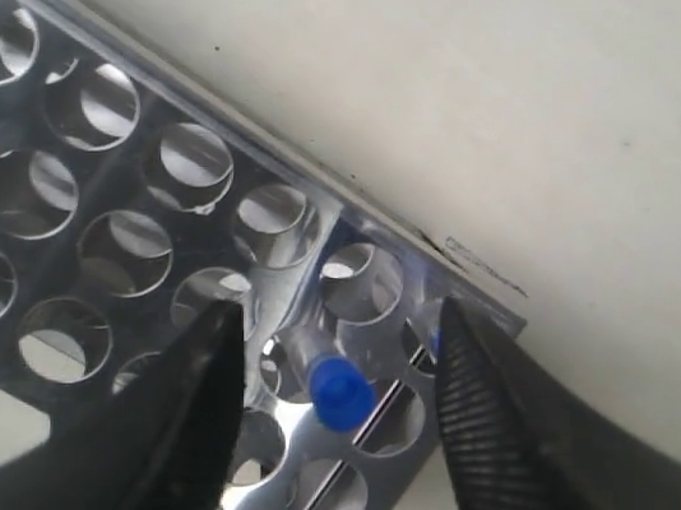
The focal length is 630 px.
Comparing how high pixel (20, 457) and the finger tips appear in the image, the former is lower.
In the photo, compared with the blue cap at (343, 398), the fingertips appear higher.
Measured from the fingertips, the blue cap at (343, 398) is 16mm away.
